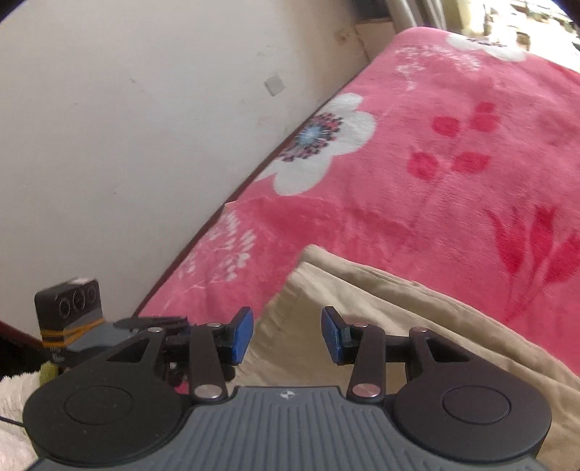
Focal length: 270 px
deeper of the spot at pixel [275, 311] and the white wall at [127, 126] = white wall at [127, 126]
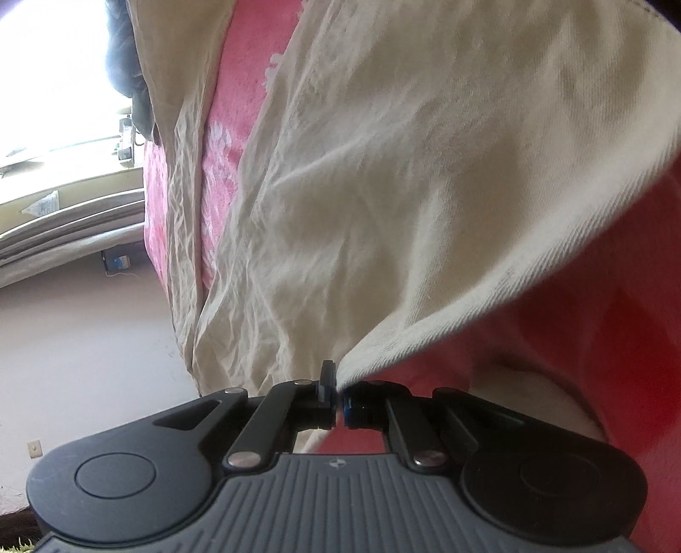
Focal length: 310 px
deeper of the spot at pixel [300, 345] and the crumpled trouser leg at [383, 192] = spot at pixel [300, 345]
